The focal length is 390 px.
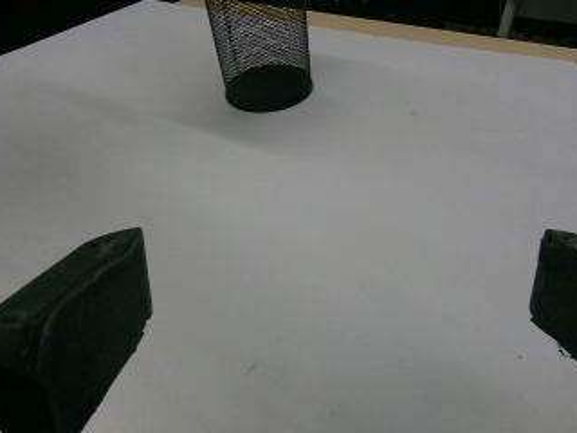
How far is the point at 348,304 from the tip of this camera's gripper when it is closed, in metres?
0.10

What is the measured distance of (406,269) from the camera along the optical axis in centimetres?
21.3

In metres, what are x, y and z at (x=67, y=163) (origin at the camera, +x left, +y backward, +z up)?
(0.177, -0.320, 0.043)

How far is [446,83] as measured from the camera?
348mm

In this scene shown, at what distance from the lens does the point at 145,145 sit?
0.33 m

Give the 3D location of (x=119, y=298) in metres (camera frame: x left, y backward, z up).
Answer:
(0.031, -0.073, -0.015)

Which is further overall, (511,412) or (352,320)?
(352,320)

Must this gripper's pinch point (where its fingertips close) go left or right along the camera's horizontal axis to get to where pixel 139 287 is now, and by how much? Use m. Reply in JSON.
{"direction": "left", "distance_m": 0.043}

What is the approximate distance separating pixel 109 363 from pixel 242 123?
11.26 inches

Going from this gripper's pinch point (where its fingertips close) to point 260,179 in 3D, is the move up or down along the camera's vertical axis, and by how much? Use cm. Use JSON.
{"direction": "up", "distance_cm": 3.3}

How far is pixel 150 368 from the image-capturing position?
0.19 m

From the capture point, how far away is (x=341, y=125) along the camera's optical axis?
31.8 centimetres

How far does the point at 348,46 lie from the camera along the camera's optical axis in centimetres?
42.8

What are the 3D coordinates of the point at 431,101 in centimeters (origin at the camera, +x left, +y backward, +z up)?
(-12.3, -33.0, 9.8)

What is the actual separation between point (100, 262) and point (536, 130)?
0.32 m

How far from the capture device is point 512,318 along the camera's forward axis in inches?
7.31

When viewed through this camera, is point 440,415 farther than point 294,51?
No

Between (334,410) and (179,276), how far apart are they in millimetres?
113

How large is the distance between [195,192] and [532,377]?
0.733 ft

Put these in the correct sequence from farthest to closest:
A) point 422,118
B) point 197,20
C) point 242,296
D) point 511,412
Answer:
1. point 197,20
2. point 422,118
3. point 242,296
4. point 511,412

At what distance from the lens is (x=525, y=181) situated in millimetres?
251

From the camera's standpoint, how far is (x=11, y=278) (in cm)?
23.9

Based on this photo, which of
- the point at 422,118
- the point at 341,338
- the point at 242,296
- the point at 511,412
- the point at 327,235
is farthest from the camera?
the point at 422,118

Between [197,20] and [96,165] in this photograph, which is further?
[197,20]

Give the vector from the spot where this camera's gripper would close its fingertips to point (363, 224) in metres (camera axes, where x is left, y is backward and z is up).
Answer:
(-0.033, -0.128, 0.001)

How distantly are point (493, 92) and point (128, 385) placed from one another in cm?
34.3

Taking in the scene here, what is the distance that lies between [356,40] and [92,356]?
0.44 m
